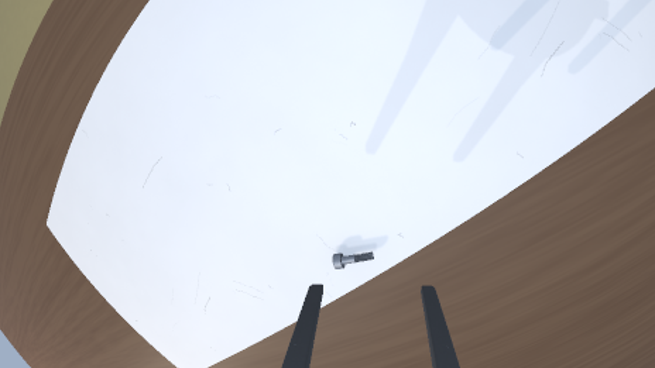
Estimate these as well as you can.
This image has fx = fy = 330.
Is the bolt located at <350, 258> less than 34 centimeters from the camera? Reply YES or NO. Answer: YES.
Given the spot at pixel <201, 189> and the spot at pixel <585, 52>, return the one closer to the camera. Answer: The spot at pixel <585, 52>.
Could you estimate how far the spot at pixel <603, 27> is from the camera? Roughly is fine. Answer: Approximately 12 centimeters.
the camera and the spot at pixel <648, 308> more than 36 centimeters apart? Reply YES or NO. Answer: NO.
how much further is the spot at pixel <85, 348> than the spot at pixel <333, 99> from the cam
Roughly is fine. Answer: Approximately 18 centimeters.
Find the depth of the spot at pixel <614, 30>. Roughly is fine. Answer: Approximately 11 centimeters.
